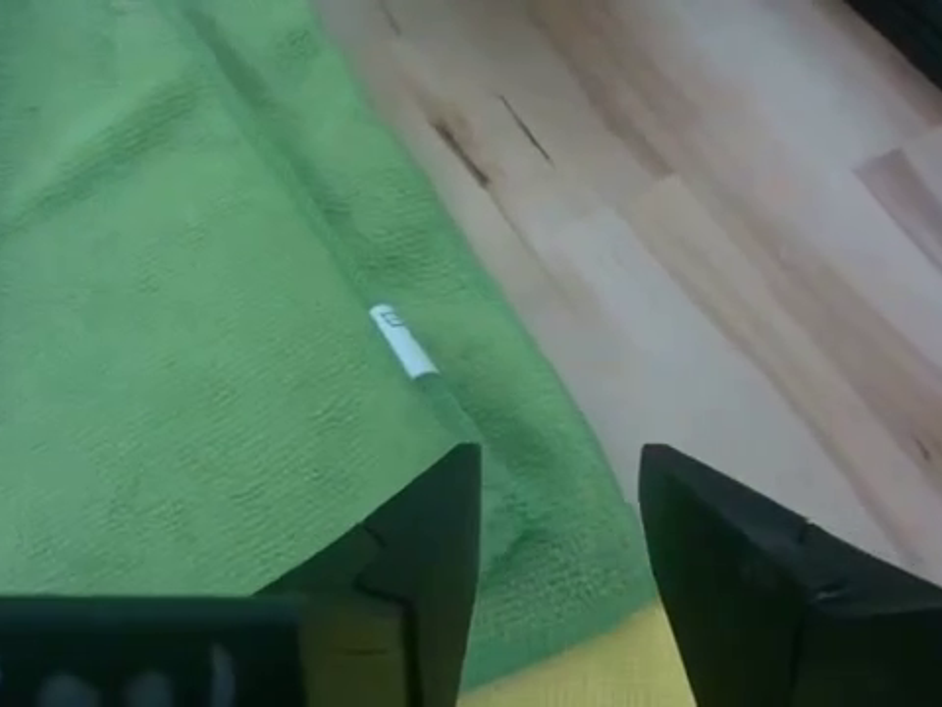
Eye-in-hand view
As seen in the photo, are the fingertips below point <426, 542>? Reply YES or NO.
NO.
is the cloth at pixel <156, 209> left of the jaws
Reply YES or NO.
YES.
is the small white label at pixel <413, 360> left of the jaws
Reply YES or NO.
YES.
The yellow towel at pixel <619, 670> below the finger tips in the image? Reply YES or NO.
YES.
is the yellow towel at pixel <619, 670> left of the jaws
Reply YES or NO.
NO.
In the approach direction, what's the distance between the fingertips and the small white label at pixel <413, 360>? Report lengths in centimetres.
4.6 cm from the fingertips.
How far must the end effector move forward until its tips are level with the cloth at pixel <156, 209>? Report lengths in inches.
Roughly 3.1 in ahead of the tips.
